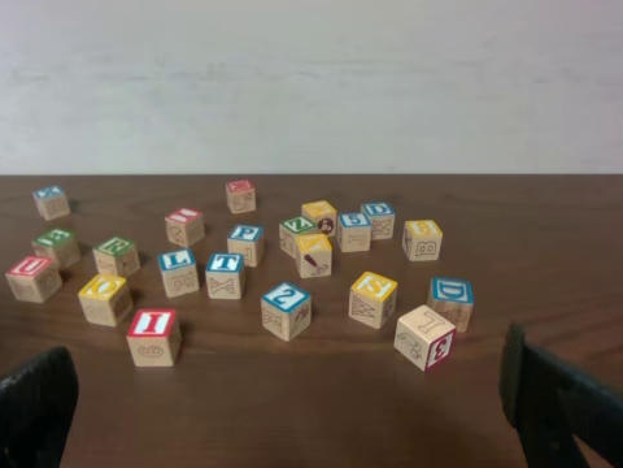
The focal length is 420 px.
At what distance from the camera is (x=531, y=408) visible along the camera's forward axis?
0.090 metres

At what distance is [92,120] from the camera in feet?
1.895

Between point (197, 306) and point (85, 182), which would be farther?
point (85, 182)

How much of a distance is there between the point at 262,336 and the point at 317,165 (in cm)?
33.7

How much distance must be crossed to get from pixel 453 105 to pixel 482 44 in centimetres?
8.0

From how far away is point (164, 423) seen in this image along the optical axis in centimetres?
27.2

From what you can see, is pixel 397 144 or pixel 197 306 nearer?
pixel 197 306

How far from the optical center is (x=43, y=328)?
0.341 meters

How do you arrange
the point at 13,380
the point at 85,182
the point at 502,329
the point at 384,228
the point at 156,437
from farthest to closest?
the point at 85,182 > the point at 384,228 > the point at 502,329 > the point at 156,437 > the point at 13,380

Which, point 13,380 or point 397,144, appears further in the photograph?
point 397,144

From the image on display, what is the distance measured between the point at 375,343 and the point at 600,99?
49.5 cm

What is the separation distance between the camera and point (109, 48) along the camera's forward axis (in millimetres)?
531

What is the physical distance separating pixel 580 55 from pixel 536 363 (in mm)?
608

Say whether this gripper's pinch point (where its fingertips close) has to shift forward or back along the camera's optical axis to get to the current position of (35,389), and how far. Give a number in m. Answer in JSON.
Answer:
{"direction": "back", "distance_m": 0.020}

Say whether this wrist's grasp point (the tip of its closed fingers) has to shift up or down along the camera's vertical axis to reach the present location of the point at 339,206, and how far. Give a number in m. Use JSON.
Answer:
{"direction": "up", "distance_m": 0.070}

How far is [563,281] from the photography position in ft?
1.360

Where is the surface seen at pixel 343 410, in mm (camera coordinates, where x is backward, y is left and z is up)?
(-286, -21, -119)

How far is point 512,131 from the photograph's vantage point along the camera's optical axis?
604mm

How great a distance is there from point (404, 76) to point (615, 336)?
0.376 metres

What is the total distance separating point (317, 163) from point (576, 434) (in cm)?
56.1

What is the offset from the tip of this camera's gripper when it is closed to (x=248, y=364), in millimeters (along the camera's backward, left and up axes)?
(-221, 42, -64)

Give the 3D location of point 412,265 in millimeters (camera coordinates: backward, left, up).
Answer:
(-431, -100, -32)

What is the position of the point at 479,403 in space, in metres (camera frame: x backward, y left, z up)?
(-0.294, -0.114, -0.116)

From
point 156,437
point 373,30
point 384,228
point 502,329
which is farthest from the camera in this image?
point 373,30

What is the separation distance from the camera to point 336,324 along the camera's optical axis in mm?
356

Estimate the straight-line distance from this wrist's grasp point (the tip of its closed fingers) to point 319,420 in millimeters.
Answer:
204

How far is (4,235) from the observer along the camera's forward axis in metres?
0.466
